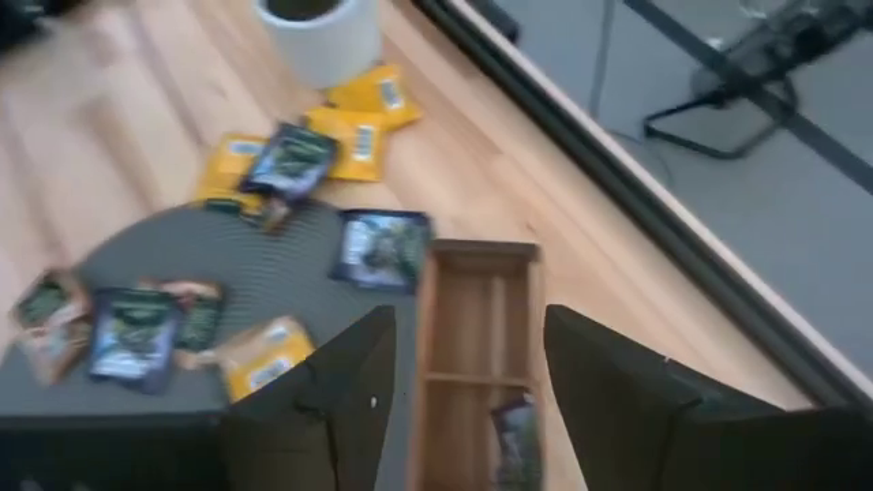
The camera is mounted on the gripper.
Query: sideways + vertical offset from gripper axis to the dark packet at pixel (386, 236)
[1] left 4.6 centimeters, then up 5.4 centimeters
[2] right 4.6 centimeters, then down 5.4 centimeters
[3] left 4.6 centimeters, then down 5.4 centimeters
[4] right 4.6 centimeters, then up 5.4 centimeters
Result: [3] left 4.6 centimeters, then down 5.4 centimeters
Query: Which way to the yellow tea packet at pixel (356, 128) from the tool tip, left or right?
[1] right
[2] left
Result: [2] left
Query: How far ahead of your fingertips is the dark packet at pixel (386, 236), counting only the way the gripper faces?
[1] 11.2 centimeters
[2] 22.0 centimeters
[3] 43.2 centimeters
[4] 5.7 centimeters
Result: [2] 22.0 centimeters
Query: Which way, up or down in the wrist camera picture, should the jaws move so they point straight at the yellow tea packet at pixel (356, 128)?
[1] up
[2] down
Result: [1] up
